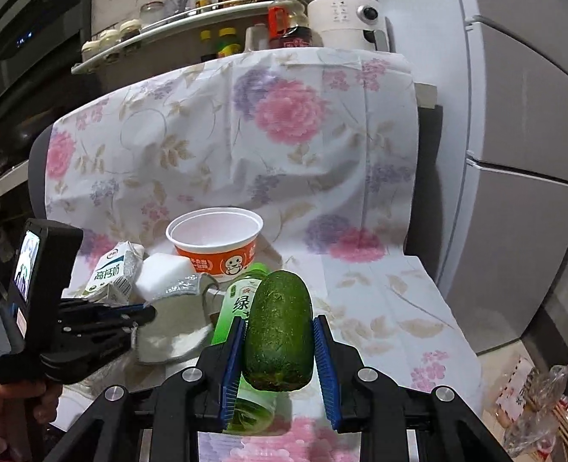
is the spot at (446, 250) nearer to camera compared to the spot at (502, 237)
no
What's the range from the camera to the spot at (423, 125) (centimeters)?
51.8 cm
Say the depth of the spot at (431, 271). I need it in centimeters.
56.3 cm
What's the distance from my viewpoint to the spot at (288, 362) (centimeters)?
9.4 cm
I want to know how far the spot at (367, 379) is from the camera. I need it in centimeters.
7.0 cm
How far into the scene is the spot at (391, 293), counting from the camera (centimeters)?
32.1 cm
